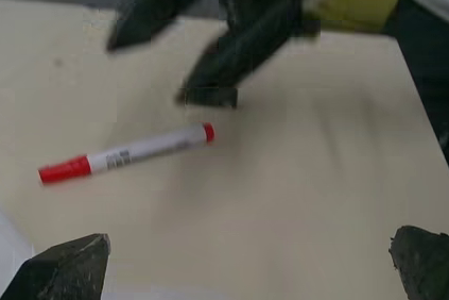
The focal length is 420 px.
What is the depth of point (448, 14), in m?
0.641
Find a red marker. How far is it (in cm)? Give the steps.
Position in the image: (195, 135)
Edges: (41, 177), (213, 131)
Span in the image = √((213 - 41)² + (177 - 131)²) = 178 px
Actual span ≈ 12.4 cm
Depth = focal length · actual span / span in the image = 420 · 12.4 / 178 = 29.3 cm
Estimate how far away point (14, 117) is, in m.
0.329
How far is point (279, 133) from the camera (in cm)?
32.5
